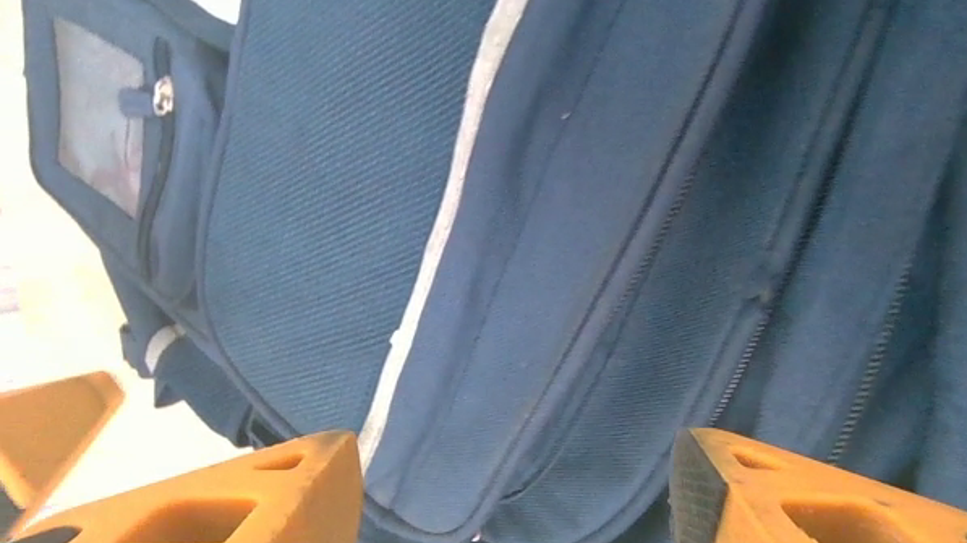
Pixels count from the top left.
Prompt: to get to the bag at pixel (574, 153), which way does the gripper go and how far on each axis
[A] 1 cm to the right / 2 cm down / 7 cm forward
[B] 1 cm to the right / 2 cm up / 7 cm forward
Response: B

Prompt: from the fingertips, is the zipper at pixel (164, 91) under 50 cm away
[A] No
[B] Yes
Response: B

